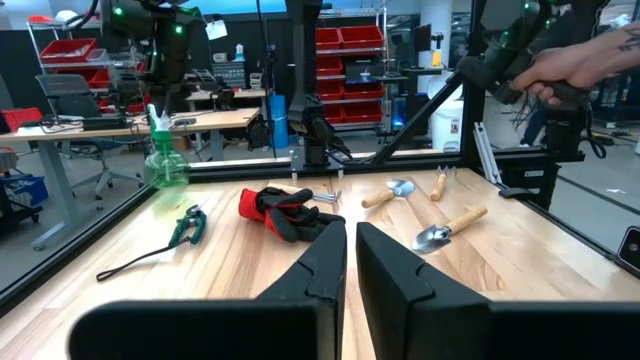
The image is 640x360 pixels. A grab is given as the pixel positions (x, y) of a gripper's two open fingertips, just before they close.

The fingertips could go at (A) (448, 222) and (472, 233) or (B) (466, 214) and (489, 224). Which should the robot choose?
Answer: A

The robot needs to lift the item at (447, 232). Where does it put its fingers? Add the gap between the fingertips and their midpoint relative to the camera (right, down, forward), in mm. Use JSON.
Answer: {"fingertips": [[452, 218], [480, 233]], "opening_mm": 55, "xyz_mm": [219, 65, 494]}

